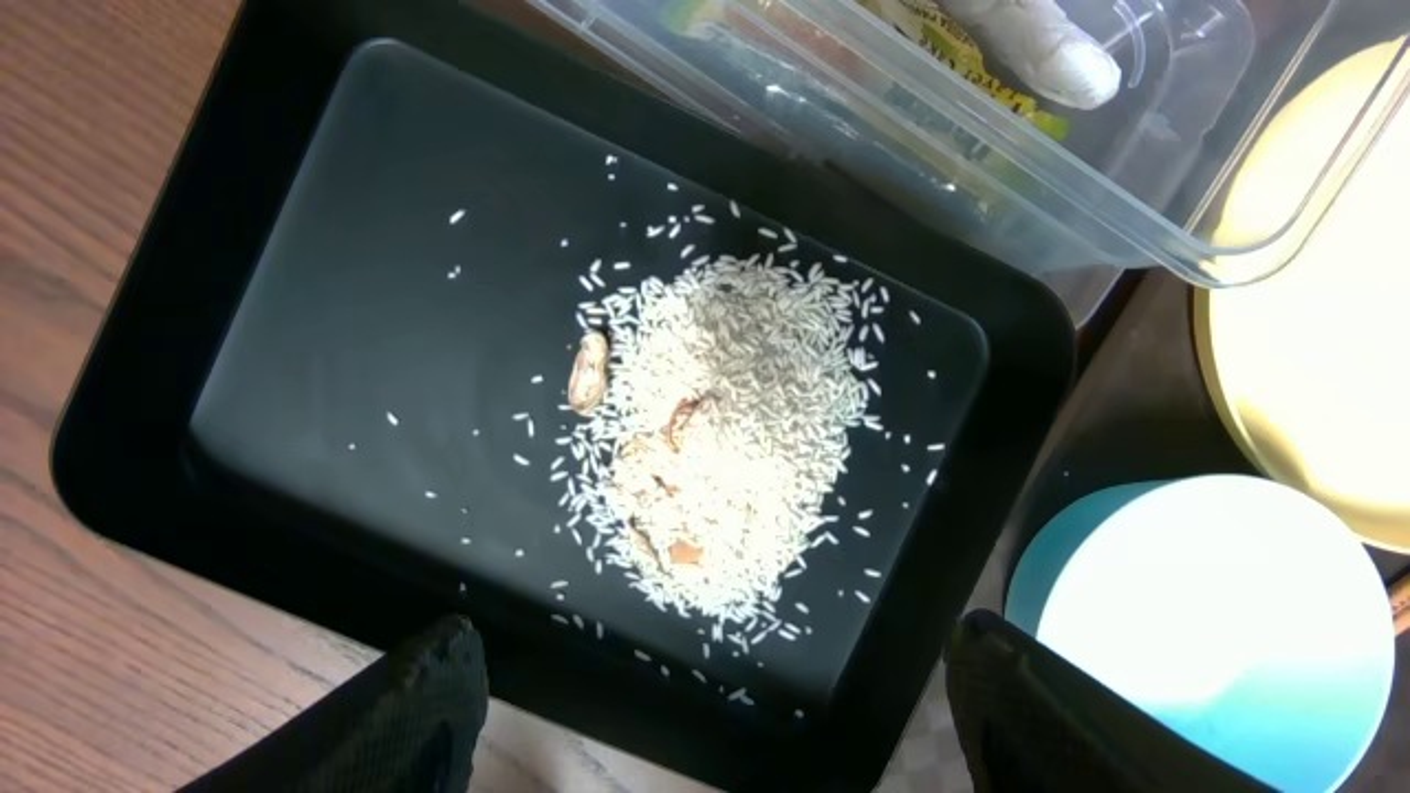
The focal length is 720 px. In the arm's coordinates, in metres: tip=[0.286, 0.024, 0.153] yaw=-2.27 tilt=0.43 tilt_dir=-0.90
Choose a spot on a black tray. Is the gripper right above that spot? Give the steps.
Black tray: pixel (148, 487)
Spot straight below the gripper: (668, 478)
Offset right in the picture ~ -0.169 m
Offset up in the picture ~ -0.002 m
Picture right, in the arm's axes = (cos(yaw), sin(yaw)) = (cos(-2.27), sin(-2.27)) = (-0.644, -0.765)
Picture up, in the arm's axes = (-sin(yaw), cos(yaw)) = (0.765, -0.644)
Move = offset right * picture right + offset up * picture up = -0.169 * (-0.644, -0.765) + (-0.002) * (0.765, -0.644) = (0.107, 0.131) m
New position = tip + move = (0.286, 0.024) + (0.107, 0.131) = (0.393, 0.155) m
Distance to move = sqrt(0.107**2 + 0.131**2) = 0.169 m
Lined up (within 0.02 m)? 0.169 >= 0.02, so no
